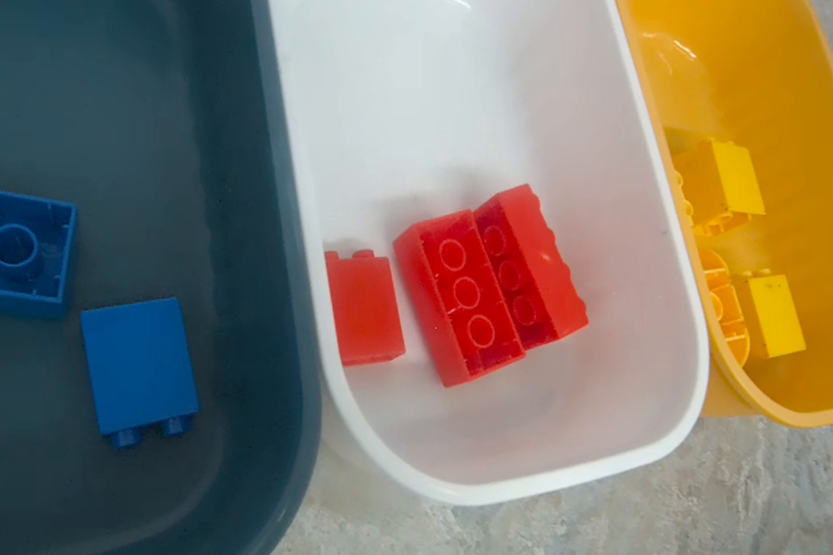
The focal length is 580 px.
**Question:** Is the small red lego seen at (465, 321) too wide relative to a 2 cm gripper opening? Write 1 for yes and 0 for no.
**Answer:** 1

**Question:** To bring the white container seen at (460, 81) over to the small red lego seen at (465, 321), does the robot need to move it down or up in the image?
**Answer:** down

